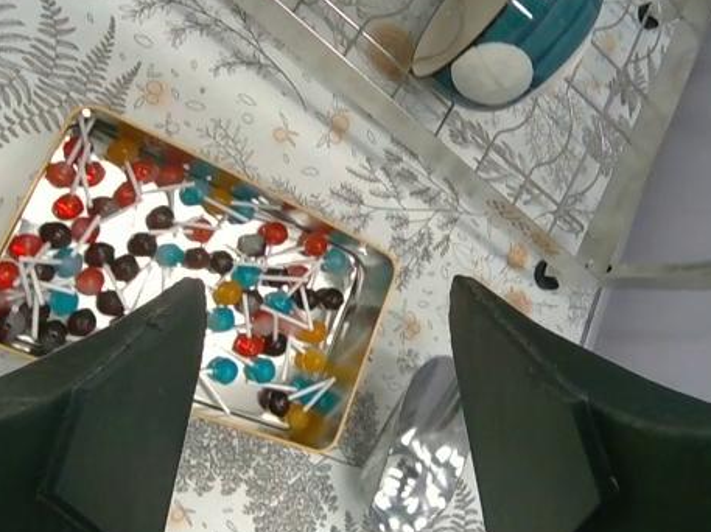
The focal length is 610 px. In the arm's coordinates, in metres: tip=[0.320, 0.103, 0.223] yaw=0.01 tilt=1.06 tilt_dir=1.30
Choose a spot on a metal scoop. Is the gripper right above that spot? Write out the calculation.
Metal scoop: at (416, 470)
Going straight down, the gripper lands at: (162, 286)
Error right in the picture ≈ 0.168 m
Error up in the picture ≈ -0.120 m
Picture right, in the arm's axes = (cos(yaw), sin(yaw)) = (cos(0.01), sin(0.01)) = (1.000, 0.010)
Picture up, in the arm's axes = (-sin(yaw), cos(yaw)) = (-0.010, 1.000)
Move = error right × picture right + error up × picture up = 0.168 × (1.000, 0.010) + (-0.120) × (-0.010, 1.000) = (0.169, -0.118) m
Target = tip + move = (0.320, 0.103) + (0.169, -0.118) = (0.489, -0.015) m
Distance to move = √(0.169² + (-0.118)²) = 0.206 m
Lined up (within 0.02 m)? 0.206 ≥ 0.02, so no
